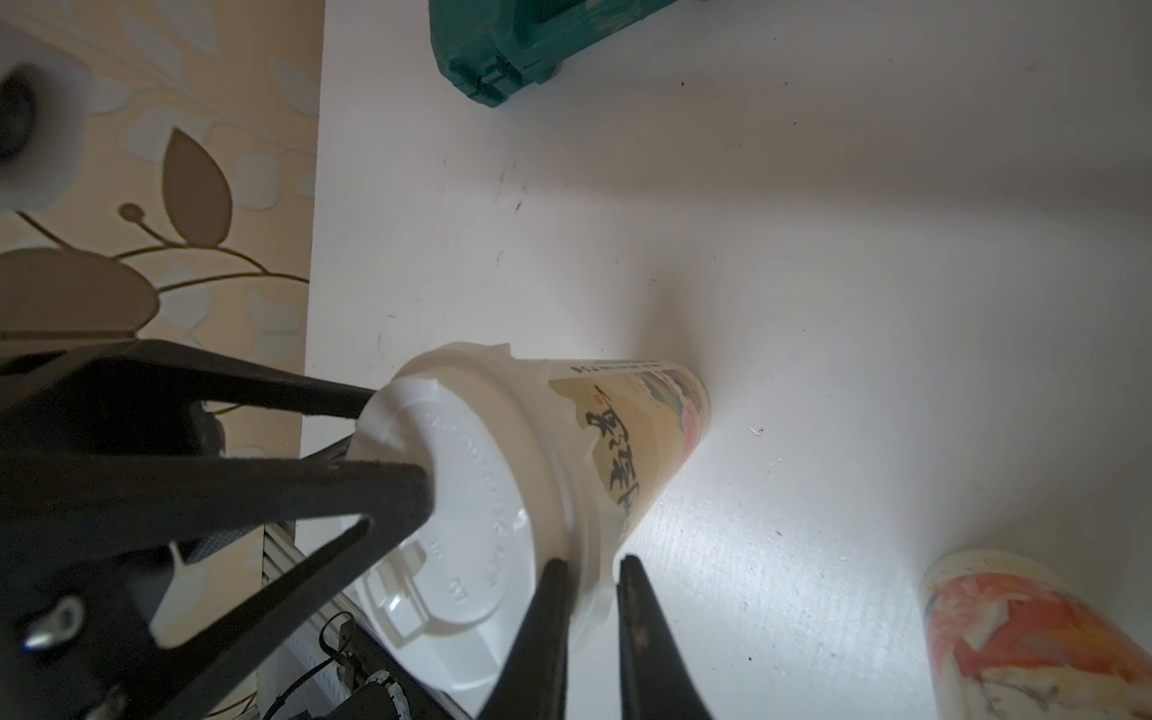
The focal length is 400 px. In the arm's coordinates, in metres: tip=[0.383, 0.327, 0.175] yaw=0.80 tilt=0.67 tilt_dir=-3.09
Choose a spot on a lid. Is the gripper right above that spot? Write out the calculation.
Lid: at (481, 535)
Where the gripper would land: (606, 563)
Gap right in the image ≈ -0.033 m
Gap up in the image ≈ 0.004 m
Image right, in the arm's axes = (cos(yaw), sin(yaw)) = (cos(0.80), sin(0.80)) = (0.697, 0.717)
Image up, in the arm's axes = (-sin(yaw), cos(yaw)) = (-0.717, 0.697)
Move = gap right × image right + gap up × image up = -0.033 × (0.697, 0.717) + 0.004 × (-0.717, 0.697) = (-0.026, -0.021) m
Target = tip + move = (0.383, 0.327) + (-0.026, -0.021) = (0.357, 0.306) m
Length of the move = √((-0.026)² + (-0.021)²) = 0.033 m
Lined up (within 0.02 m)? 0.033 ≥ 0.02, so no
